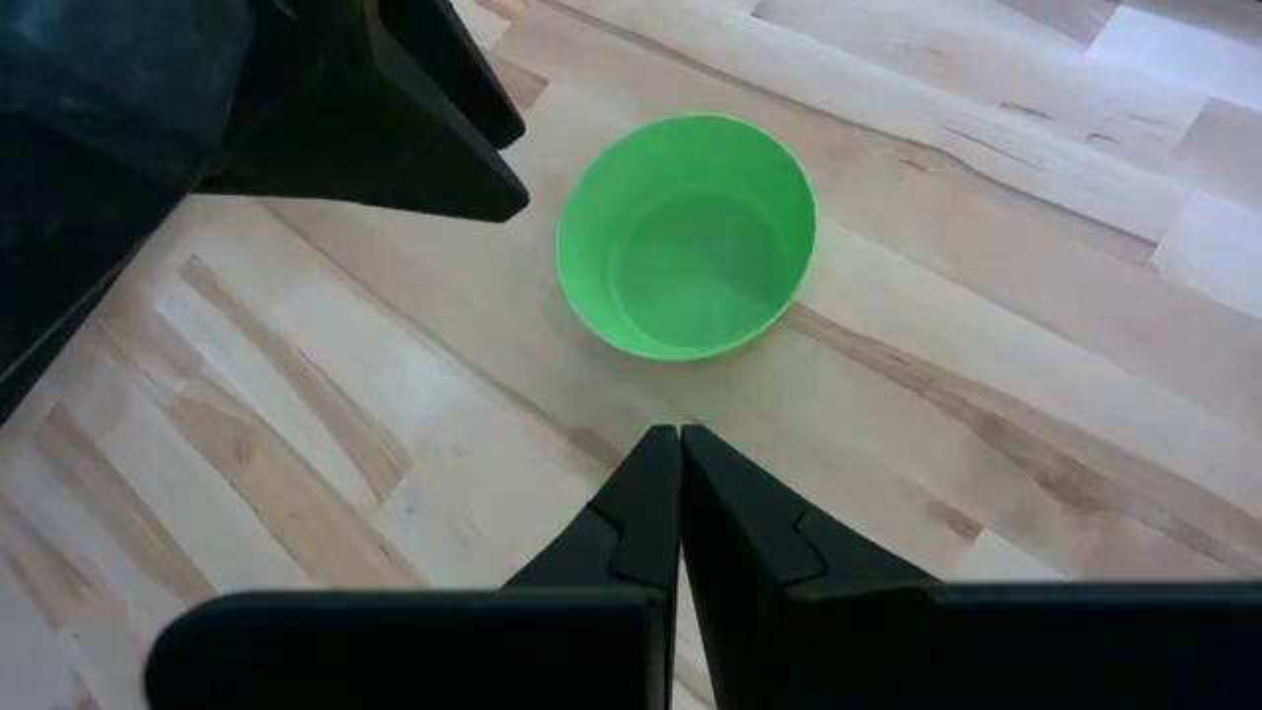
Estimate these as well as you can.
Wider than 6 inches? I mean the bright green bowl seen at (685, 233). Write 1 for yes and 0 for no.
0
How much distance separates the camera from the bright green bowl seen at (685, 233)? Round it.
13 inches
